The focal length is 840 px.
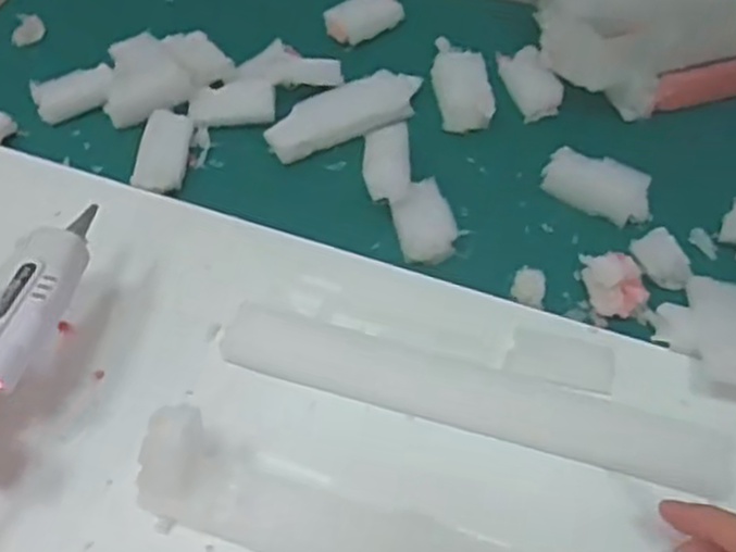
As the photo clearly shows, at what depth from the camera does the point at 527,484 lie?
15.22 inches

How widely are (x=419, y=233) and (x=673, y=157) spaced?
0.588 ft

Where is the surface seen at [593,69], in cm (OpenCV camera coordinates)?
(14.3, -13.2, 53.1)

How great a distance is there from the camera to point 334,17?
23.39 inches

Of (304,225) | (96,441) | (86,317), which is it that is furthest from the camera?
(304,225)

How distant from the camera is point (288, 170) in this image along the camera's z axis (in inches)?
20.79

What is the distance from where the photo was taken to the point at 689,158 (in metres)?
0.53

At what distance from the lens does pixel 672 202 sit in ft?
1.65

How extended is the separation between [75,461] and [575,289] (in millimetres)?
275

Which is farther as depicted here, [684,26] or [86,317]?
[684,26]

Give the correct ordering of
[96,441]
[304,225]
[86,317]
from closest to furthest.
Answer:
[96,441] → [86,317] → [304,225]

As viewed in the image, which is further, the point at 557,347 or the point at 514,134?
the point at 514,134

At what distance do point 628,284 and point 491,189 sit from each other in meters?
0.11

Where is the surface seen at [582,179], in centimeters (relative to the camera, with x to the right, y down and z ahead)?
(12.9, -5.8, 50.1)

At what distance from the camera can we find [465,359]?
427 millimetres

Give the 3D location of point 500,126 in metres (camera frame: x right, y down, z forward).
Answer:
(0.086, -0.097, 0.543)

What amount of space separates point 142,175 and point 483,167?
210mm

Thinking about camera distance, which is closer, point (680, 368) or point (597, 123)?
point (680, 368)

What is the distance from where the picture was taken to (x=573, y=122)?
546 mm

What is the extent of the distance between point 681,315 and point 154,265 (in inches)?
11.25

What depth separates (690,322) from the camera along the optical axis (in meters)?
0.43

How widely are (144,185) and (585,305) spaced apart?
0.27 meters

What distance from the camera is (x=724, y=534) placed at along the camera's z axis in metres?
0.32
